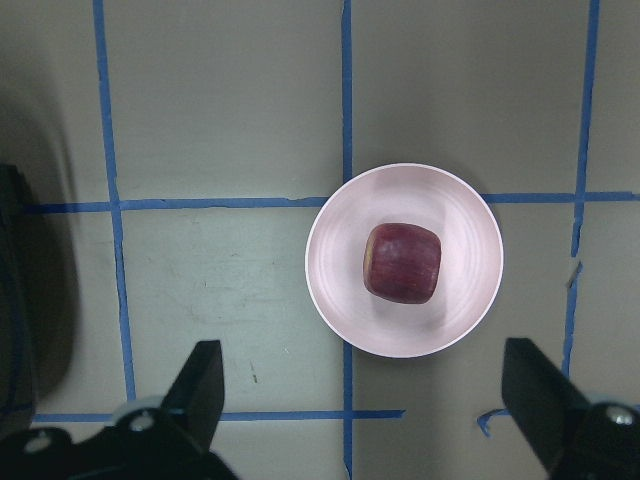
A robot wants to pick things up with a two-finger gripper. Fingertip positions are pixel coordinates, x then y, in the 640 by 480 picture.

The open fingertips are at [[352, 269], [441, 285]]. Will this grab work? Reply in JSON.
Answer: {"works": true}

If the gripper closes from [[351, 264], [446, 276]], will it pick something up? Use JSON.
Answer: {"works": true}

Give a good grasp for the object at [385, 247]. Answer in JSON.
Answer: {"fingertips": [[357, 254], [444, 269]]}

